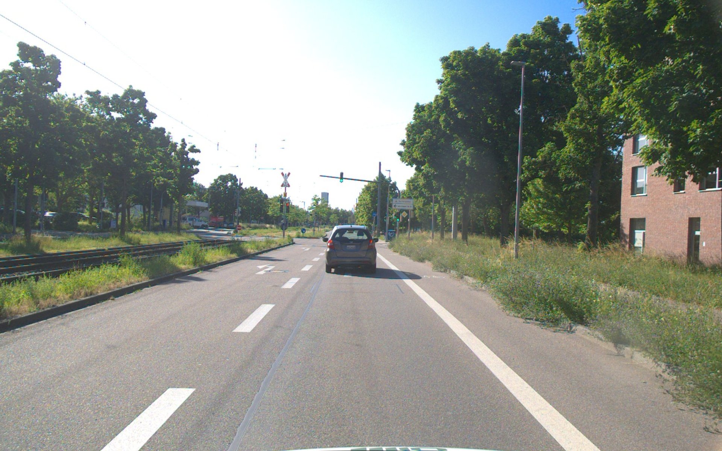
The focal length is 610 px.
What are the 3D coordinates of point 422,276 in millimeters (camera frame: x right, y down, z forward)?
(1717, 1616, 18785)

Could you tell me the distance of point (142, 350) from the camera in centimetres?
721

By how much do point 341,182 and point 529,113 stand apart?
24.2m

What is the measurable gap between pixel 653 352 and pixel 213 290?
958 cm

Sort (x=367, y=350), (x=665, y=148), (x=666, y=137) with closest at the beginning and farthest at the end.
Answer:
(x=367, y=350), (x=666, y=137), (x=665, y=148)

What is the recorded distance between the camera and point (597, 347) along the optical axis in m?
7.92

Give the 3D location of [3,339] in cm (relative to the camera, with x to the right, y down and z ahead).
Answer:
(-457, 141, 764)

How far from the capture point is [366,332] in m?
8.62

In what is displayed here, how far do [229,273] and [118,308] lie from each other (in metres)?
7.86

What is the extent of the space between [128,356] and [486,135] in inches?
1088

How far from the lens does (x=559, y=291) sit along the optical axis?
33.3 ft

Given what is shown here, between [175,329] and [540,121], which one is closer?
[175,329]

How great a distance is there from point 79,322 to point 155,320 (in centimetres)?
107

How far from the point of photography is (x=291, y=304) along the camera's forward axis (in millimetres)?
11620

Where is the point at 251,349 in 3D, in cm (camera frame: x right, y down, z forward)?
(-142, 150, 745)

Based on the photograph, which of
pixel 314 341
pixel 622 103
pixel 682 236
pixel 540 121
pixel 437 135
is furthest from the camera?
pixel 682 236

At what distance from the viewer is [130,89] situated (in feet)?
128

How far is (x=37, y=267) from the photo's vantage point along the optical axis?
19.7 metres

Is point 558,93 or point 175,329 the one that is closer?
point 175,329

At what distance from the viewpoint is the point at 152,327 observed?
28.8 feet

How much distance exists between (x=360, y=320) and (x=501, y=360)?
3.26 meters

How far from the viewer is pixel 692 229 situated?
40.2 meters

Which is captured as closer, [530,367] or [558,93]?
[530,367]
